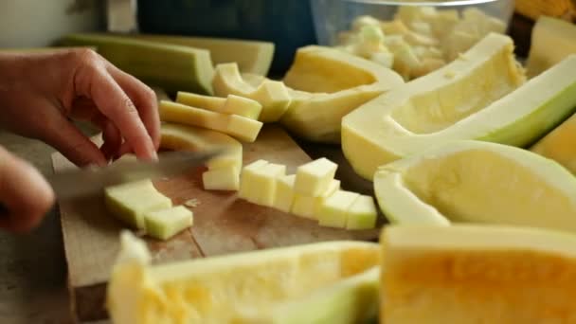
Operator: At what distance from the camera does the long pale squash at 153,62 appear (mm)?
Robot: Roughly 1273 millimeters.
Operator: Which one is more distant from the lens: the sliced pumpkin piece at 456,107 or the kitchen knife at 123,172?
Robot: The sliced pumpkin piece.
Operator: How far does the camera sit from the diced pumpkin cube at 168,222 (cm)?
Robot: Roughly 91.6 centimeters.
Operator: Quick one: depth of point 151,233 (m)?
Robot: Roughly 0.927 meters.
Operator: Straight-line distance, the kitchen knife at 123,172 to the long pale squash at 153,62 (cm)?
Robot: Roughly 39.3 centimeters.
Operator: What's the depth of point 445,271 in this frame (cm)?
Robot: Roughly 76.1 centimeters.
